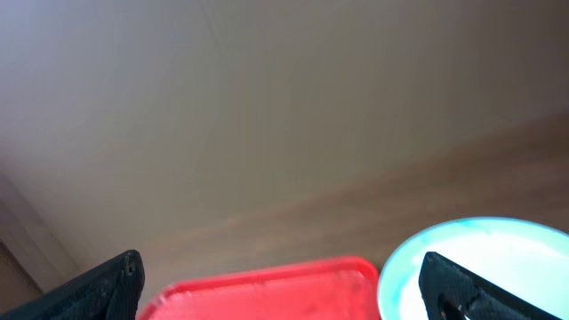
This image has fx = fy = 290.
Query: Sideways, where's the white plate at 512,250 compared to the fingertips?
1: left 0.238 m
2: right 0.238 m
Result: 2
Query: In the direction the gripper is pointing, how far off is the white plate at 512,250?
1: 0.333 m
2: 0.160 m
3: 0.693 m
4: 0.077 m
Result: 2
